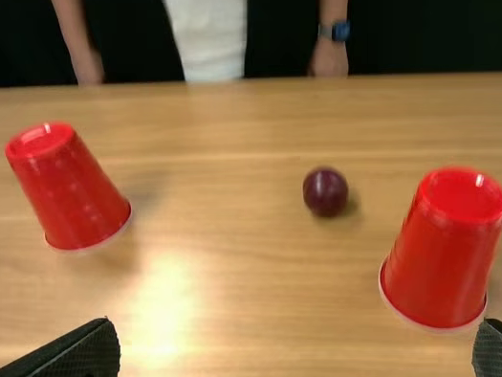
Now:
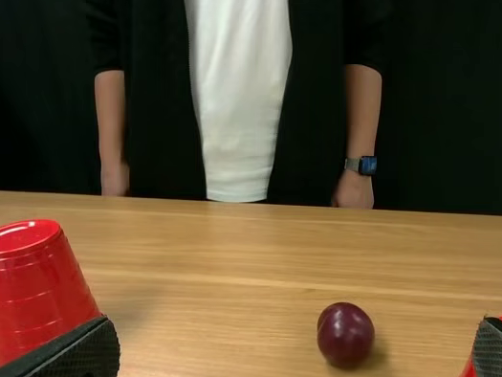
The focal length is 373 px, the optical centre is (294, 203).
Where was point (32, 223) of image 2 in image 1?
[47, 126]
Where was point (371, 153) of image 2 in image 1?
[344, 16]
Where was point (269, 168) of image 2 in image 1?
[243, 43]
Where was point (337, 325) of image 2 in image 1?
[318, 187]
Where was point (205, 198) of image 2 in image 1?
[183, 79]
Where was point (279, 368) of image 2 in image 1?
[275, 222]
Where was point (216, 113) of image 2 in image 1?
out of view
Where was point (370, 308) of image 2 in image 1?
[345, 169]
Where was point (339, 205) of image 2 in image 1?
[316, 74]
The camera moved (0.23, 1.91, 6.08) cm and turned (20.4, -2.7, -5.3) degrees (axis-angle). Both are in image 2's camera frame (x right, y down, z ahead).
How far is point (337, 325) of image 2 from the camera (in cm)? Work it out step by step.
Same point in image 1: (318, 187)
Lens distortion: small
Corrected for the turn = (318, 187) rotated by (-20.4, 2.7, 5.3) degrees = (333, 327)
Parallax in x = 333 − 337 = -4 px, too small to triangulate
Depth by eye ≈ 31.1 cm
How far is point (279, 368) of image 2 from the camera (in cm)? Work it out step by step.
Same point in image 1: (275, 222)
Lens distortion: small
Corrected for the turn = (275, 222) rotated by (-20.4, 2.7, 5.3) degrees = (284, 362)
Parallax in y = 362 − 368 = -6 px, too small to triangulate
Depth by eye ≈ 32.0 cm
